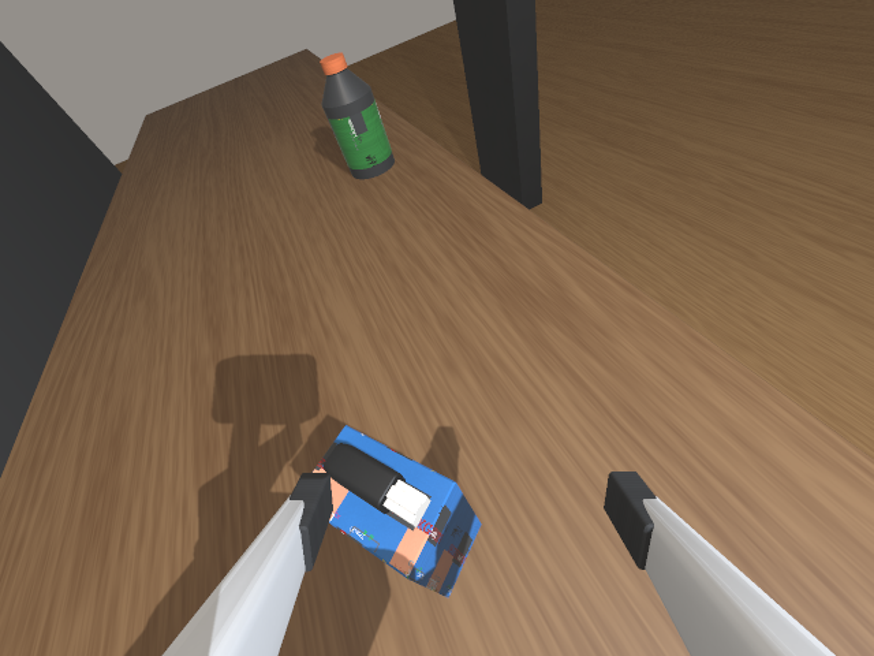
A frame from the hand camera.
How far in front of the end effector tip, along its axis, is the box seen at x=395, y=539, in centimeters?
3.1
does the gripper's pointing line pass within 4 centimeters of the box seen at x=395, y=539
No.
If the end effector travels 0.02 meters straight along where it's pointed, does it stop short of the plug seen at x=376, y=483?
Yes.
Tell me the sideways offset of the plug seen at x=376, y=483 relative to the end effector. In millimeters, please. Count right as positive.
-35
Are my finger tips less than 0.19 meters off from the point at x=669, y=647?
Yes.
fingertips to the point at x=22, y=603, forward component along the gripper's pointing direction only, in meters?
0.102
